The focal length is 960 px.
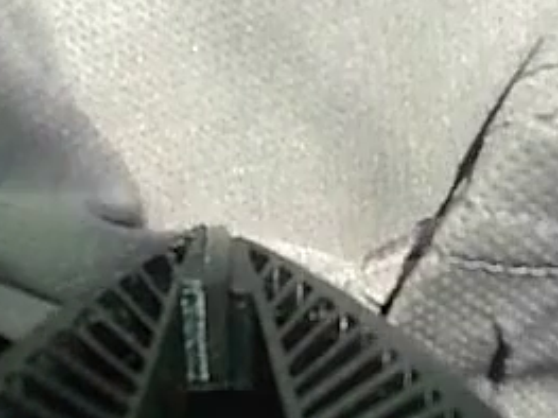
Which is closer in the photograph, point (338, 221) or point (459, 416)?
point (459, 416)

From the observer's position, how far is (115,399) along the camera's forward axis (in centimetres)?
10.2

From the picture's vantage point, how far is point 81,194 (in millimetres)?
143

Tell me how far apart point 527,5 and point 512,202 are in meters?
0.029

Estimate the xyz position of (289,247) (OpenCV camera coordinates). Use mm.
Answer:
(2, 6, 145)

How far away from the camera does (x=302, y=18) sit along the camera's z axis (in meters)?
0.138

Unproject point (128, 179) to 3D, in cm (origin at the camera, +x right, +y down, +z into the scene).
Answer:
(-2.2, -0.4, 14.3)

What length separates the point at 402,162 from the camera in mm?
142

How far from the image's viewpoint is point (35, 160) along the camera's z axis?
142 millimetres

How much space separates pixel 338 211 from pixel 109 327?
0.148 ft

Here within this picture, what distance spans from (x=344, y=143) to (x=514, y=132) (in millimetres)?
24

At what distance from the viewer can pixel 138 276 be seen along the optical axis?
0.122 m

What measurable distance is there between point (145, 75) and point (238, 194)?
23 mm

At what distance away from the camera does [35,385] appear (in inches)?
4.01

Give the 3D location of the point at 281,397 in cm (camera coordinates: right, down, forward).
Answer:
(0.0, 1.9, 10.2)

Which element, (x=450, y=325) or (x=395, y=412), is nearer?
(x=395, y=412)

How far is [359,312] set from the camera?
11.3 centimetres

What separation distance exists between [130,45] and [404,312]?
56 mm

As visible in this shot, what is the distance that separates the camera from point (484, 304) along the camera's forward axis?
0.143 meters
